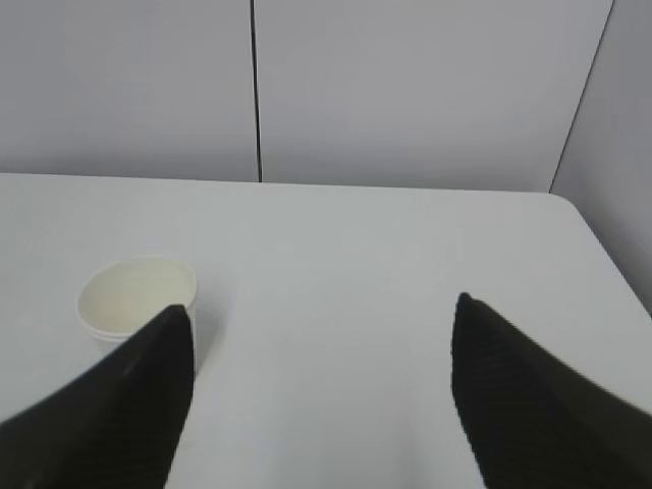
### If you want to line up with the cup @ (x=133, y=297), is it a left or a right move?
left

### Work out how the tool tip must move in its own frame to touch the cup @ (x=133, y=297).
13.0 cm left, then 12.0 cm down, then 20.6 cm forward

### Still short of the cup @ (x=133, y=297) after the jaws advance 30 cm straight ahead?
No

